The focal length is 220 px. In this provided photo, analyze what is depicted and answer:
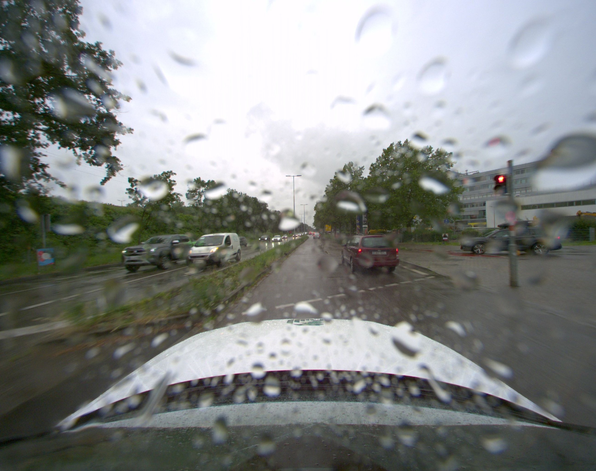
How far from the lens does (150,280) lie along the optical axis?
10802 mm

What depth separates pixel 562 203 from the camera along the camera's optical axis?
202 ft

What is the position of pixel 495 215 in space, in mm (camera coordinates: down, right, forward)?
(-6038, 64092, 73960)

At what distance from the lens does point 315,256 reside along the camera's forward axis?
1471 cm

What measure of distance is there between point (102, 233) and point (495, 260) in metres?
34.2

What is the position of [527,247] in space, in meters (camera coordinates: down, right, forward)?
(0.76, 13.49, 13.32)

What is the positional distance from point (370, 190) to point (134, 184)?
30.7m

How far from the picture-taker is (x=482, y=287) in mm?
6251

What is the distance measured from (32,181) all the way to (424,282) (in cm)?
2142

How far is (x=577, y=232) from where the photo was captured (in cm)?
2065

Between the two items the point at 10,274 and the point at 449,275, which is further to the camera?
the point at 10,274

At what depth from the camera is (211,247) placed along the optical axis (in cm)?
1109

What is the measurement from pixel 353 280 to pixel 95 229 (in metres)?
29.6

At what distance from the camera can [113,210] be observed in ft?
102

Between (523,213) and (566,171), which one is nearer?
(523,213)

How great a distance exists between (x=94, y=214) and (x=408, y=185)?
40.9 m

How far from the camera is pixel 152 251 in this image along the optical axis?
10.8 meters

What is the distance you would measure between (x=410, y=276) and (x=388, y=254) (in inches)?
40.0

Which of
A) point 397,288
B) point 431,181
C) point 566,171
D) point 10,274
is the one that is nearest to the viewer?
point 397,288

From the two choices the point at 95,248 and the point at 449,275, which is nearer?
the point at 449,275

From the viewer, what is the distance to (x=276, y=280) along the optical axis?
726 centimetres

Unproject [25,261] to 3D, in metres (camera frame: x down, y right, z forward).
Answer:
(1.83, -18.56, 14.94)

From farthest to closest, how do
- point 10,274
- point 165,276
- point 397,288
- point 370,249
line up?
1. point 10,274
2. point 165,276
3. point 370,249
4. point 397,288
